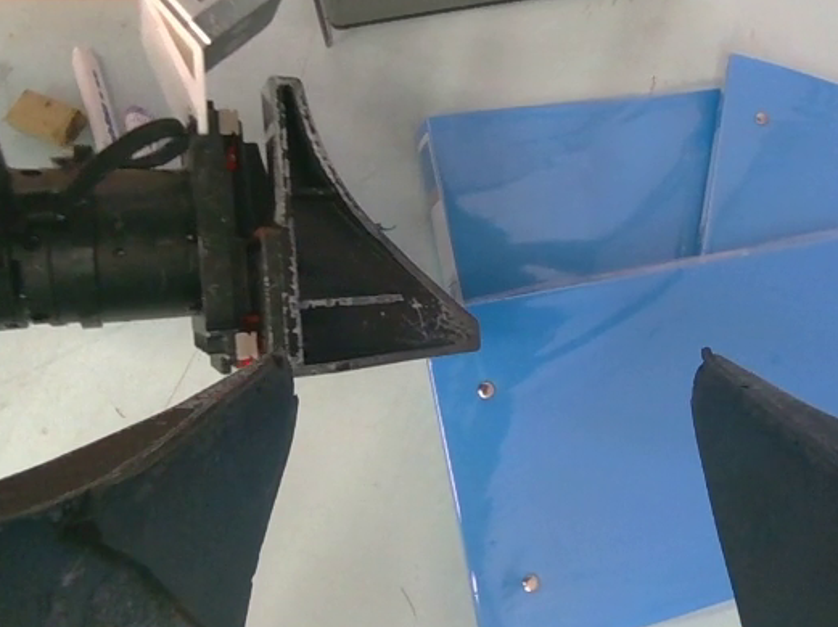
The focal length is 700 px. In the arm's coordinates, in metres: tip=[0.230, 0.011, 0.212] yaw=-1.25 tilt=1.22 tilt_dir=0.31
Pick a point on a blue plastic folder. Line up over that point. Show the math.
Blue plastic folder: pixel (571, 447)
Where the gripper would land: (473, 448)
Gap right in the picture: about 0.045 m
Gap up in the picture: about 0.001 m
Picture right, in the arm's axes = (cos(yaw), sin(yaw)) = (cos(-1.25), sin(-1.25)) = (0.315, -0.949)
Picture up, in the arm's axes = (-sin(yaw), cos(yaw)) = (0.949, 0.315)
Move = gap right * picture right + gap up * picture up = 0.045 * (0.315, -0.949) + 0.001 * (0.949, 0.315) = (0.015, -0.042) m
Goal = tip + move = (0.230, 0.011) + (0.015, -0.042) = (0.245, -0.031) m
Length of the move = sqrt(0.015^2 + (-0.042)^2) = 0.045 m
Lined up before the move (within 0.02 m)? 0.045 >= 0.02, so no
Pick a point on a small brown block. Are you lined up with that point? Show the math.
Small brown block: pixel (41, 114)
Where the gripper would land: (473, 448)
Gap right in the picture: about -0.238 m
Gap up in the picture: about 0.176 m
Picture right, in the arm's axes = (cos(yaw), sin(yaw)) = (cos(-1.25), sin(-1.25)) = (0.315, -0.949)
Picture up, in the arm's axes = (-sin(yaw), cos(yaw)) = (0.949, 0.315)
Move = gap right * picture right + gap up * picture up = -0.238 * (0.315, -0.949) + 0.176 * (0.949, 0.315) = (0.092, 0.281) m
Goal = tip + move = (0.230, 0.011) + (0.092, 0.281) = (0.322, 0.292) m
Length of the move = sqrt(0.092^2 + 0.281^2) = 0.296 m
Lined up (within 0.02 m)? 0.296 >= 0.02, so no
